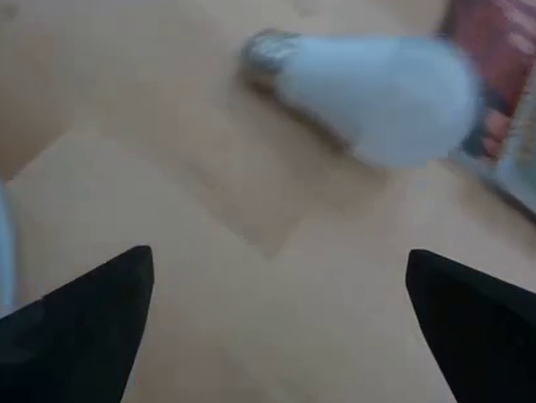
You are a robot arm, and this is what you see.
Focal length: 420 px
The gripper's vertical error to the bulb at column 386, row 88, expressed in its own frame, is three centimetres up.
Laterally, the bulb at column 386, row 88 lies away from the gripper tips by four centimetres right.
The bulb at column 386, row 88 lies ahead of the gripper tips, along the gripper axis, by seven centimetres.
